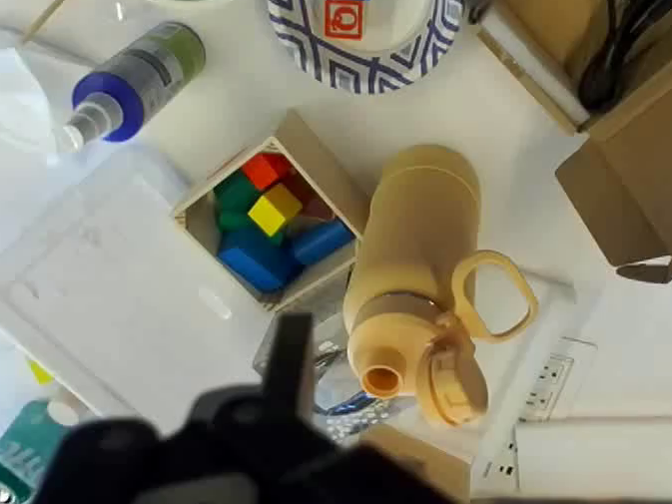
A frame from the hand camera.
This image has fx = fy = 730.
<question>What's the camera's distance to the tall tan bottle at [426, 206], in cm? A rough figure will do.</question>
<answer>56 cm</answer>
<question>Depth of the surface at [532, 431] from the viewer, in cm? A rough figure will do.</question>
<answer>81 cm</answer>
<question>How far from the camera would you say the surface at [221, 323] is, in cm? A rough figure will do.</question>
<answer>74 cm</answer>
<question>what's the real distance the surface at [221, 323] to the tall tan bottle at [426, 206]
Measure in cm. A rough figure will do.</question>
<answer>28 cm</answer>
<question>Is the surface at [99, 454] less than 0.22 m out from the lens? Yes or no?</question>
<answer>yes</answer>
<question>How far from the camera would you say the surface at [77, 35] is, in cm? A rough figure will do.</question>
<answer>65 cm</answer>
